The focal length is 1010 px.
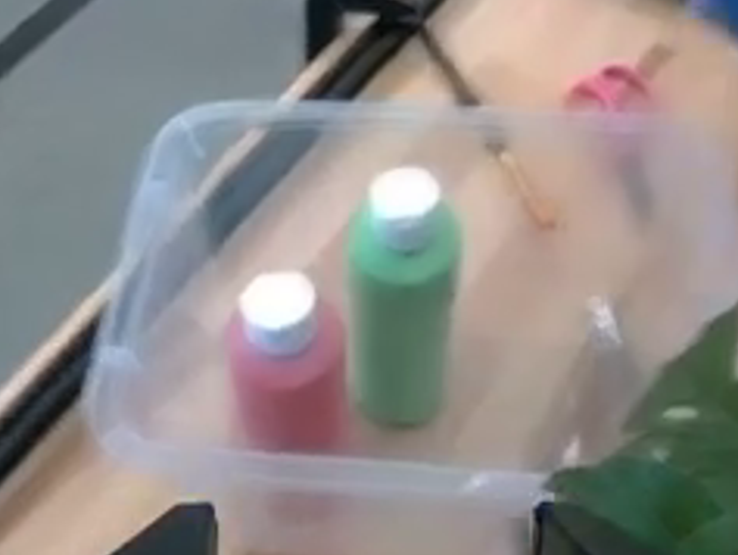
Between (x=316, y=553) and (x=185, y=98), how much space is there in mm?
1541

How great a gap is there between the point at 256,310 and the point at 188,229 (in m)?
0.100

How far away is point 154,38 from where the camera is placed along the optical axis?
2.029 metres

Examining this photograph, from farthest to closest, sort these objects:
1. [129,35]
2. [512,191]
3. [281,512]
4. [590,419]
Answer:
[129,35], [512,191], [590,419], [281,512]

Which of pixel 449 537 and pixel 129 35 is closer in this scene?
pixel 449 537

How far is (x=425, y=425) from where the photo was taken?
544mm

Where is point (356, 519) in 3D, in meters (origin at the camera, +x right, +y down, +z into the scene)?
(-0.006, 0.111, 0.455)

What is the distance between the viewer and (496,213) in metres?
0.626

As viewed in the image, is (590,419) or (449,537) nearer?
(449,537)

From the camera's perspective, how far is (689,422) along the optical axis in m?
0.349

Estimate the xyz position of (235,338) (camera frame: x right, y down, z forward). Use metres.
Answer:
(-0.055, 0.025, 0.404)

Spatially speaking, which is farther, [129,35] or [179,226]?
[129,35]

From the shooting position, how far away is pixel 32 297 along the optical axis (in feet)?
5.469

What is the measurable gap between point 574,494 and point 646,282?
0.288 meters

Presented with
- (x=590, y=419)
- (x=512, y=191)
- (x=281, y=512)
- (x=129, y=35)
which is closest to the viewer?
(x=281, y=512)

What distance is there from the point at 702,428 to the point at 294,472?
0.143 meters

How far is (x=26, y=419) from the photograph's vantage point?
53.7cm

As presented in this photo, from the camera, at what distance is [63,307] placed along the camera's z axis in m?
1.652

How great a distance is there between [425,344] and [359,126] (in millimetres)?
105

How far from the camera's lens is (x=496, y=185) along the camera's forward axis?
2.098ft

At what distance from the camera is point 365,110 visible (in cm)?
47.2

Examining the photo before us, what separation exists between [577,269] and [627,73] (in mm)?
162

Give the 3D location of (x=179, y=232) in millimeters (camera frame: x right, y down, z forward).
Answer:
(-88, -20, 460)
